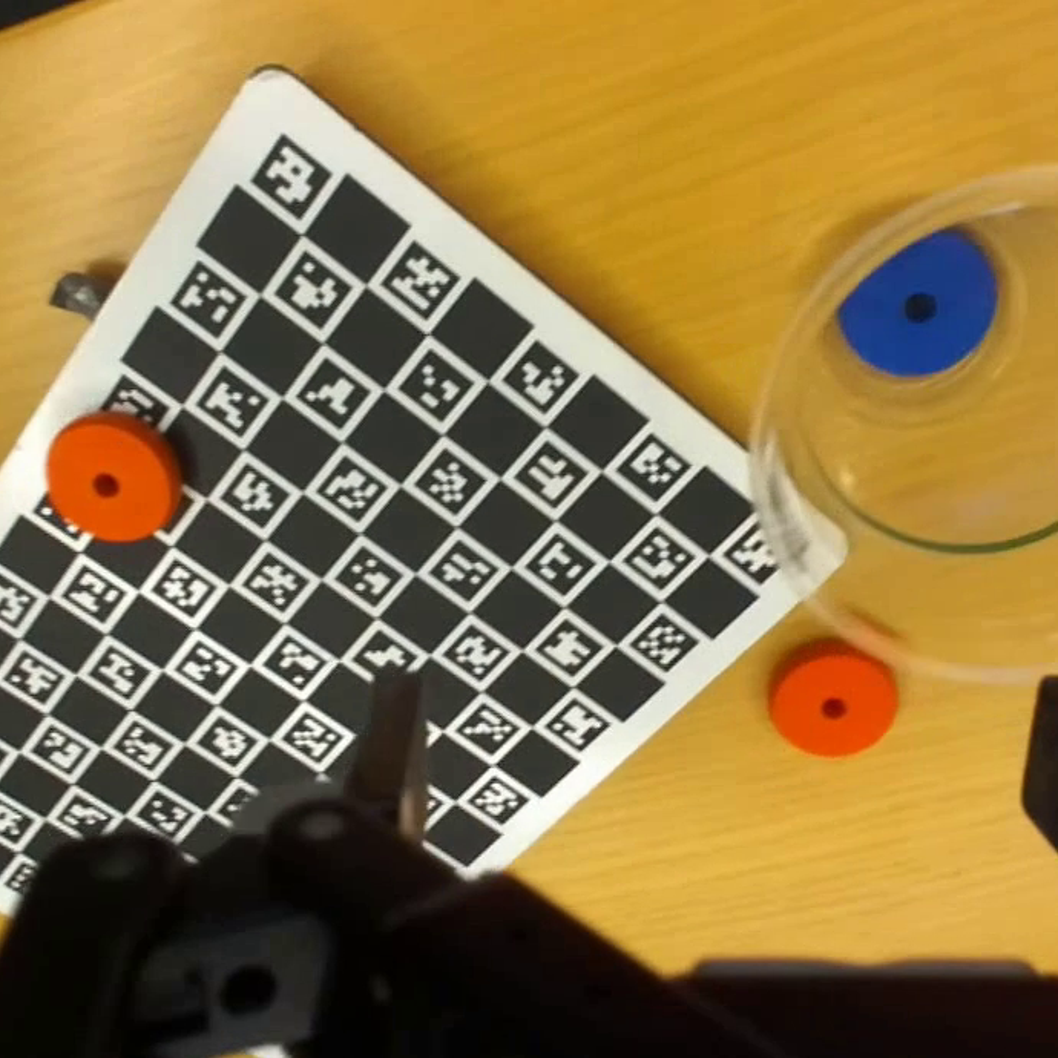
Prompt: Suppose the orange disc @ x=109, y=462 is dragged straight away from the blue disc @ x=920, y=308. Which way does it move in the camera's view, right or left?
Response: Left

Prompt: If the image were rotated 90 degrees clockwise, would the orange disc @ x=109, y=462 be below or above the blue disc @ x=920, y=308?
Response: Above

